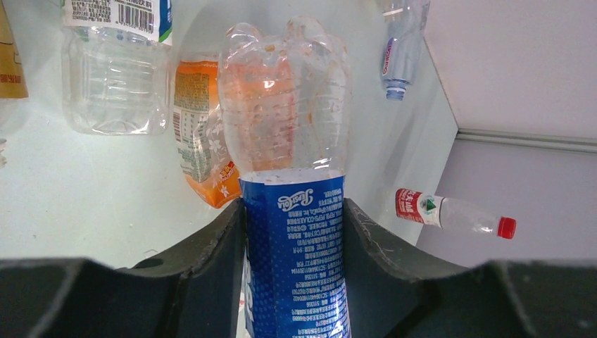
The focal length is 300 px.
how far is the point at (475, 259) from the point at (124, 83) in real life
Answer: 33.2 inches
How do the point at (551, 147) and the point at (178, 44) compare, which is closer to the camera?
Answer: the point at (178, 44)
Depth of the point at (433, 220) from the viewer?
Answer: 20.4 inches
How far is the point at (149, 267) from where the picture was taken?
Answer: 2.8 inches
Tell me if the point at (424, 165) is beyond 40 inches from the camera.
Answer: nope
Camera-to-point at (475, 259) range?
Answer: 30.0 inches
Say the depth of the point at (124, 83).
Answer: 8.2 inches
